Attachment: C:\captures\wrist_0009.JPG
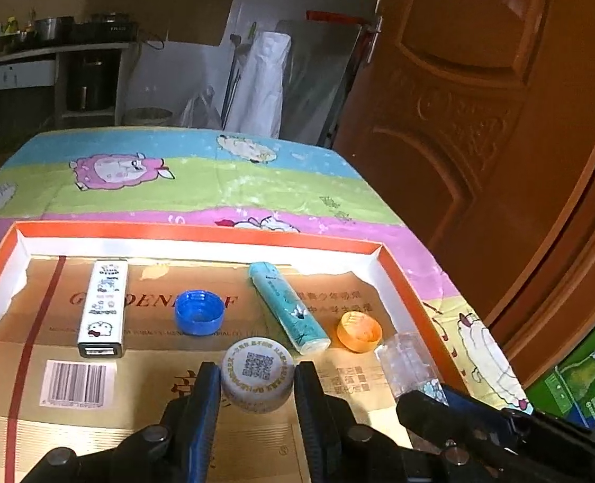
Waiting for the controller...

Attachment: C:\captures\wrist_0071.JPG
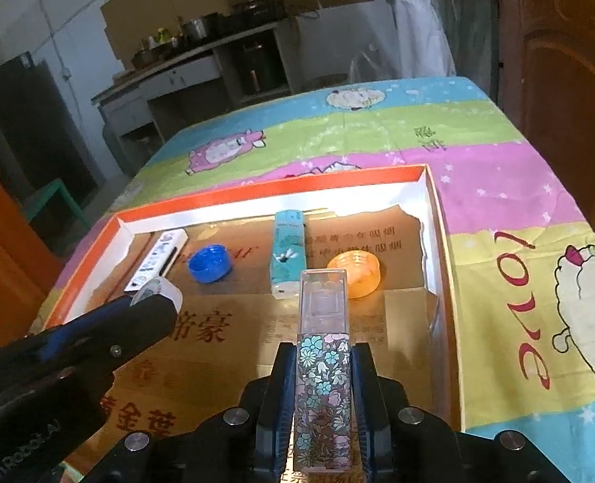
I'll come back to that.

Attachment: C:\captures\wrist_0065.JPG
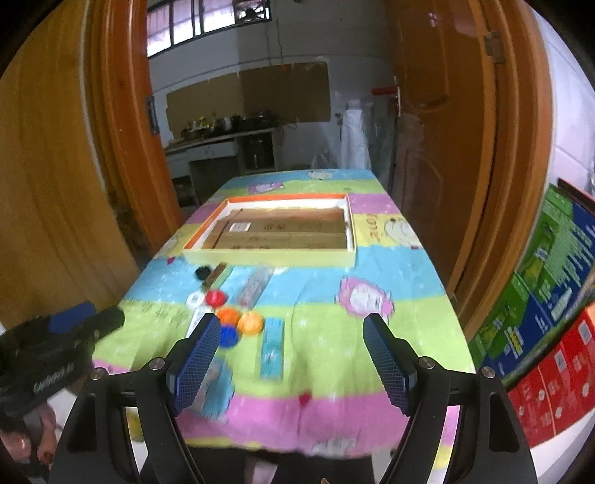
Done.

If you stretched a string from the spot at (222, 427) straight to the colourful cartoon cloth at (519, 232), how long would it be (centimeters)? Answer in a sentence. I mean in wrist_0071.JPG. The 3D distance between the spot at (222, 427) and the colourful cartoon cloth at (519, 232) comes to 21.5 cm.
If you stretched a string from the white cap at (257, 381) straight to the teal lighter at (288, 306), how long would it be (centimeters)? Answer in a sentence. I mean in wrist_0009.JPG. Taking depth into account, the white cap at (257, 381) and the teal lighter at (288, 306) are 9.7 cm apart.
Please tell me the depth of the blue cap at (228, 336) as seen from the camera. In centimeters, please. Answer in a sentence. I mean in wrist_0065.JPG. From the lens, the blue cap at (228, 336) is about 25.5 cm away.
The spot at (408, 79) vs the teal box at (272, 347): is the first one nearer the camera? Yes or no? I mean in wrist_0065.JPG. No
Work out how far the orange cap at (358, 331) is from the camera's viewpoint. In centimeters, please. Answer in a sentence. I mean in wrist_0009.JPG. The range from the camera to the orange cap at (358, 331) is 21.0 cm.
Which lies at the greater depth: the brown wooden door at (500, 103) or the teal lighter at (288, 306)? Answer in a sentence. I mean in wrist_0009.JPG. Between the brown wooden door at (500, 103) and the teal lighter at (288, 306), the more distant from the lens is the brown wooden door.
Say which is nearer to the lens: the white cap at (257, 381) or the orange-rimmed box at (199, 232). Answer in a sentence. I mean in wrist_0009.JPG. Of the white cap at (257, 381) and the orange-rimmed box at (199, 232), the one in front from the camera's view is the white cap.
